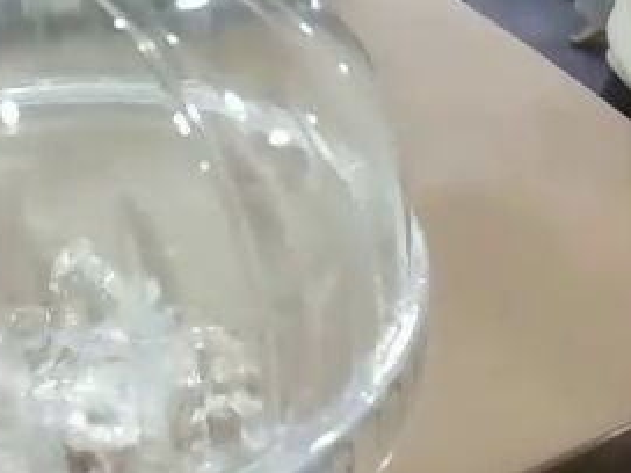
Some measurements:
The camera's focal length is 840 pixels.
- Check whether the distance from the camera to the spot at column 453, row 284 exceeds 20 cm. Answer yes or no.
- Yes.
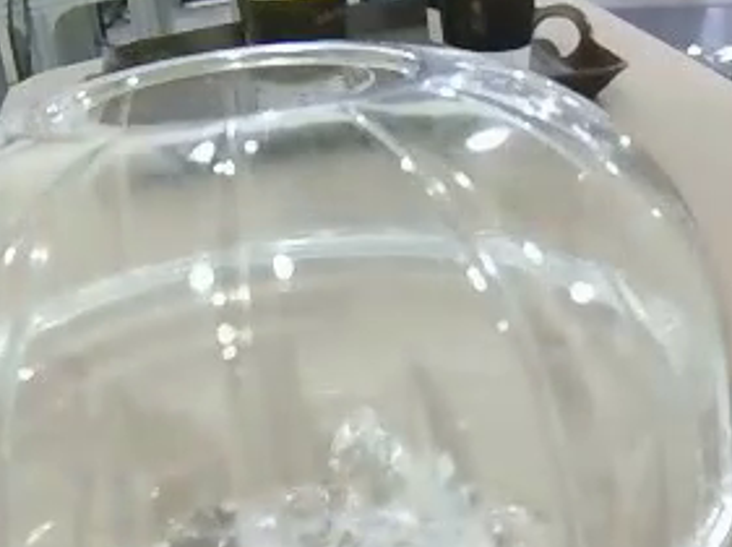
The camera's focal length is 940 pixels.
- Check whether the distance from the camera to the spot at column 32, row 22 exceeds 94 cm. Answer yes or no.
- Yes.
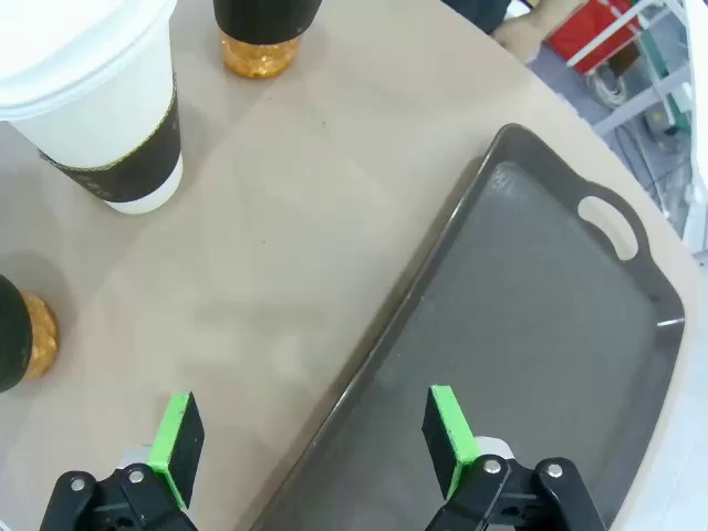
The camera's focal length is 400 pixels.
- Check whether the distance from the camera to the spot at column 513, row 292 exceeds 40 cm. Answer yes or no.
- No.
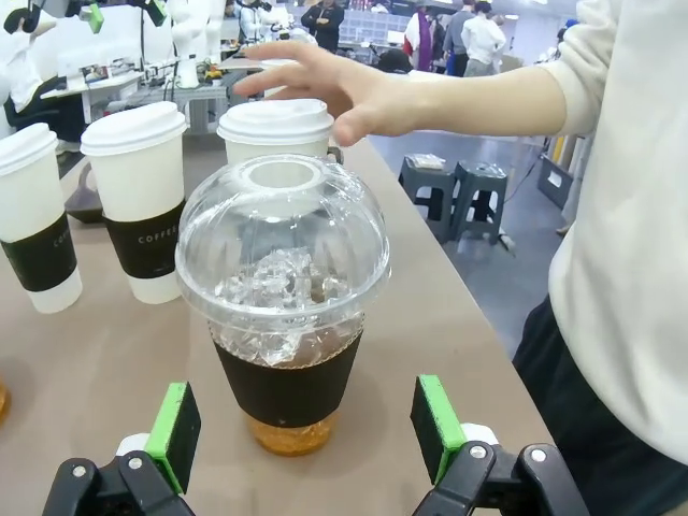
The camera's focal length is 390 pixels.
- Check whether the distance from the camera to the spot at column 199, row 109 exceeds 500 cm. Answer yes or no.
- No.
